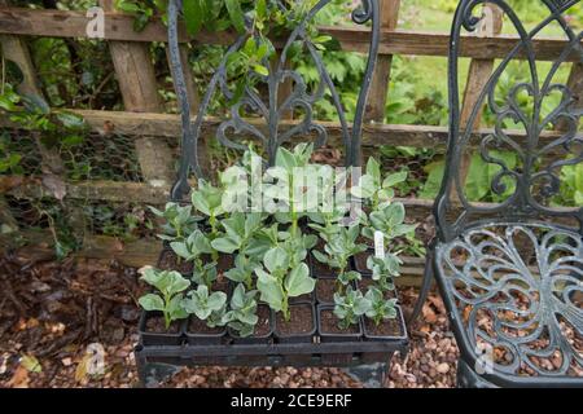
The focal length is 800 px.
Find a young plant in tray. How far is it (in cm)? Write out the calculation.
Location: (289, 184)
Opposite edges: (290, 232), (297, 145)
Apparent span = sqrt((297 - 290)^2 + (232 - 145)^2) = 87 px
Real span: about 15.0 cm
Depth = focal length * real span / apparent span = 800 * 15.0 / 87 = 137.9 cm
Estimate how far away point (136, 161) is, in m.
1.827
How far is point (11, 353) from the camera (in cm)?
177.3
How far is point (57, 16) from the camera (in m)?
1.584
